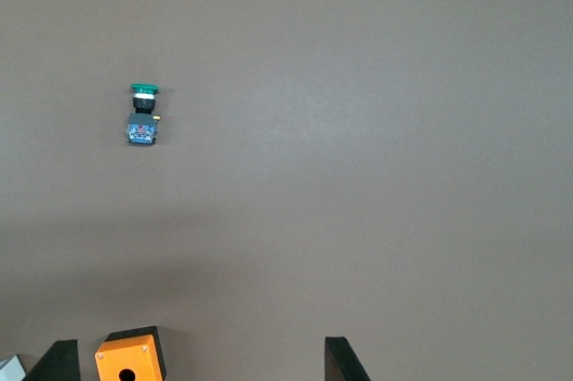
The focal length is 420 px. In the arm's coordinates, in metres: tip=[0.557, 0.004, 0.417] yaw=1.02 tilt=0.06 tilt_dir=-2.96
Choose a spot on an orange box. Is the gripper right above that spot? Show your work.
Orange box: pixel (130, 359)
Spot straight below the gripper: (231, 214)
Error right in the image: about -0.136 m
Error up in the image: about -0.184 m
Image right, in the arm's axes = (cos(yaw), sin(yaw)) = (cos(1.02), sin(1.02)) = (0.523, 0.852)
Image up, in the arm's axes = (-sin(yaw), cos(yaw)) = (-0.852, 0.523)
Move = error right * image right + error up * image up = -0.136 * (0.523, 0.852) + (-0.184) * (-0.852, 0.523) = (0.086, -0.212) m
Target = tip + move = (0.557, 0.004) + (0.086, -0.212) = (0.643, -0.208) m
Length of the move = sqrt(0.086^2 + (-0.212)^2) = 0.229 m
Lined up (within 0.02 m)? 0.229 >= 0.02, so no
